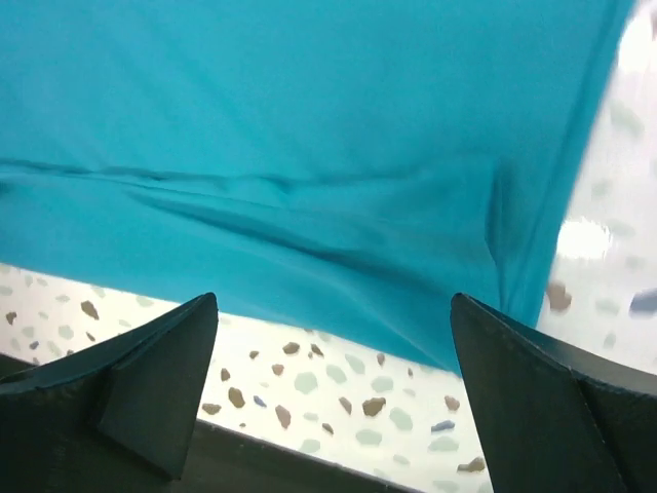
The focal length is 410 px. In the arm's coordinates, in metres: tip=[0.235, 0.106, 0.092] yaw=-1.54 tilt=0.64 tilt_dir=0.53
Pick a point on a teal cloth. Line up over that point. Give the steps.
Teal cloth: pixel (334, 164)
Where the gripper would land: (387, 237)
Gap right in the image ≈ -0.032 m
Gap up in the image ≈ 0.039 m
Image right, in the arm's axes = (cos(yaw), sin(yaw)) = (cos(-1.54), sin(-1.54)) = (0.031, -1.000)
Image up, in the arm's axes = (-sin(yaw), cos(yaw)) = (1.000, 0.031)
Move = gap right × image right + gap up × image up = -0.032 × (0.031, -1.000) + 0.039 × (1.000, 0.031) = (0.038, 0.033) m
Goal = tip + move = (0.235, 0.106) + (0.038, 0.033) = (0.273, 0.139) m
Length of the move = √(0.038² + 0.033²) = 0.050 m
Already lined up (within 0.02 m)? 0.050 ≥ 0.02, so no
